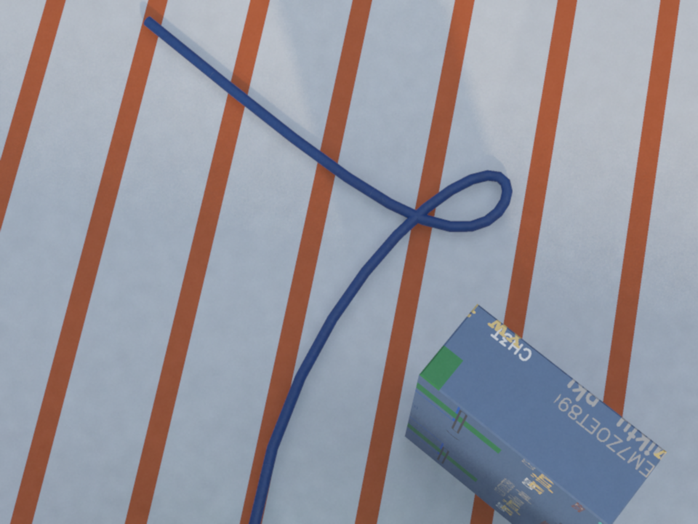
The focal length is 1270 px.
Q1. The spot at pixel (610, 519) and the spot at pixel (606, 387): which of them is farther from the lens?
A1. spot at pixel (606, 387)

Q2. How far away does the box at (525, 430) sit from the point where this was shot? I need it in centimeters. No need to be exact. Just the number.
A2. 51

Q3. How far is the box at (525, 430) to the spot at pixel (416, 392)? I need it in centimeters. No need to be exact. Just the number.
A3. 6

Q4. Not the pixel distance, the real one: how far is the spot at pixel (610, 519) from the spot at pixel (189, 386)? I need it in centimeters. No need to be exact. Just the number.
A4. 28

Q5. The spot at pixel (627, 322) — depth? I need it in centimeters. No need to be exact. Just the number.
A5. 70

Q6. I wonder if the spot at pixel (358, 182) is further away from the camera than the spot at pixel (416, 392). Reply YES or NO.
A6. YES

